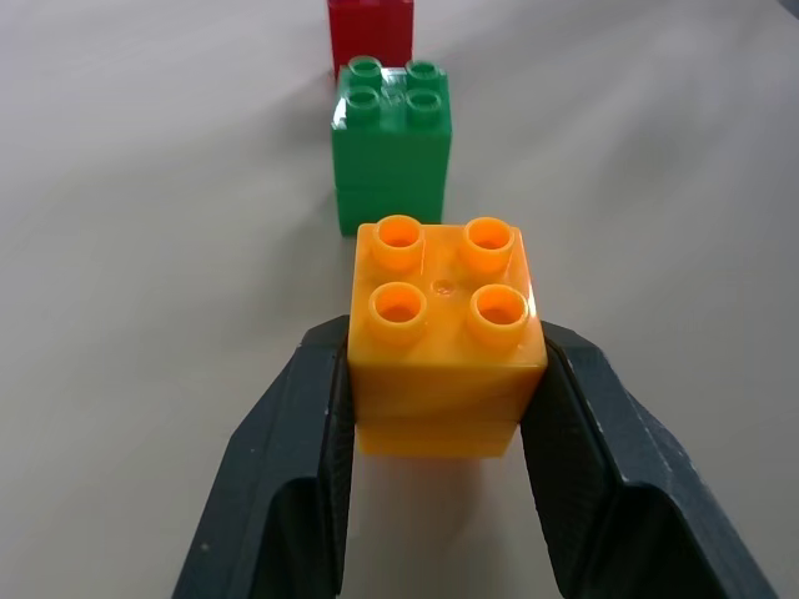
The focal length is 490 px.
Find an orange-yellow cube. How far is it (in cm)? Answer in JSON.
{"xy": [438, 338], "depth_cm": 7.9}
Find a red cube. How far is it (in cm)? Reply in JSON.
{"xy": [370, 33], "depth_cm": 18.5}
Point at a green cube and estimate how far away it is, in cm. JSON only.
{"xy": [388, 150], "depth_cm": 13.0}
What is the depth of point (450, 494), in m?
0.092
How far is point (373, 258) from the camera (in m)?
0.091
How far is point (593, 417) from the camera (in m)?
0.065
